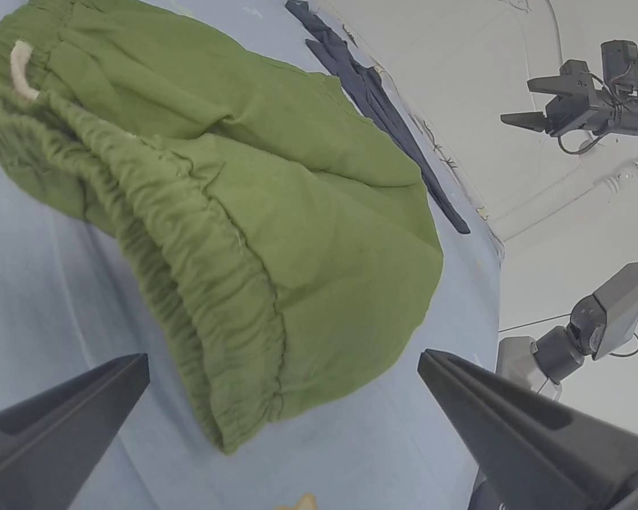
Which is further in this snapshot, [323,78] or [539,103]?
[539,103]

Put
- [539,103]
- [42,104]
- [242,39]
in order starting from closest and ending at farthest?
[42,104] → [242,39] → [539,103]

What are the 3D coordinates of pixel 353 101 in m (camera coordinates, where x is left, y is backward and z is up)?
(-0.069, -0.506, 0.282)

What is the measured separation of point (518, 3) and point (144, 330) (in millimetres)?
1220

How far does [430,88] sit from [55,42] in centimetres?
107.1

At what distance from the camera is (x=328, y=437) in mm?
151

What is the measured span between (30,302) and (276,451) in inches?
4.80

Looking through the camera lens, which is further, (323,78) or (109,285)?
(323,78)

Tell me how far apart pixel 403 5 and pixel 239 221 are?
121.7cm

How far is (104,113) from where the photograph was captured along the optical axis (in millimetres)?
100

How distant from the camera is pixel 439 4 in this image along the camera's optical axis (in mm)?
781

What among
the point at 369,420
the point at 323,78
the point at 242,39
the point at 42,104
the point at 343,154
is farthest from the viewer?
the point at 323,78

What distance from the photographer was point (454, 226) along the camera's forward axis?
0.57m

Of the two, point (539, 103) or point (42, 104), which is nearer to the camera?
point (42, 104)

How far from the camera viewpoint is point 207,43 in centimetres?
16.4

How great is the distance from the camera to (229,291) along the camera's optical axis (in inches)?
3.32

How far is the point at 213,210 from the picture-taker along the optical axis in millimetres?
89

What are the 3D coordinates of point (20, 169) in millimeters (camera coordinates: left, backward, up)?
(123, -82, 32)

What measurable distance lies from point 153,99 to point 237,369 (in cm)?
12.1

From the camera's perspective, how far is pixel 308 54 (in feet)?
1.53

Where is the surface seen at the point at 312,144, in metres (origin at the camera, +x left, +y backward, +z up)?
(0.004, -0.212, 0.082)

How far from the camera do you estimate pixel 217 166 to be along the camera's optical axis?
0.10 m

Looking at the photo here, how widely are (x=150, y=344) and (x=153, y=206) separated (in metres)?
0.06
